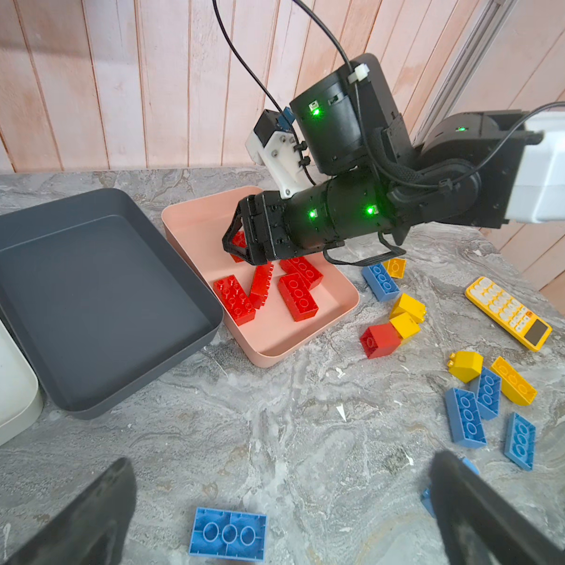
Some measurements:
If the robot collected items in top-down order as shown in the photo, which of the blue brick near <228, 534> or the red lego near <228, 287> would be collected later?
the blue brick
If the gripper needs to reach the blue brick near <228, 534>, does it go right or left from the camera's viewpoint?
left
Suppose the red lego near <228, 287> and the blue brick near <228, 534> traded spots. Would the red lego near <228, 287> then be farther from the camera than the blue brick near <228, 534>?
no
Would a stick that only spans the distance from the camera to the red lego near <228, 287> be long enough to touch the blue brick near <228, 534> from the camera?
yes
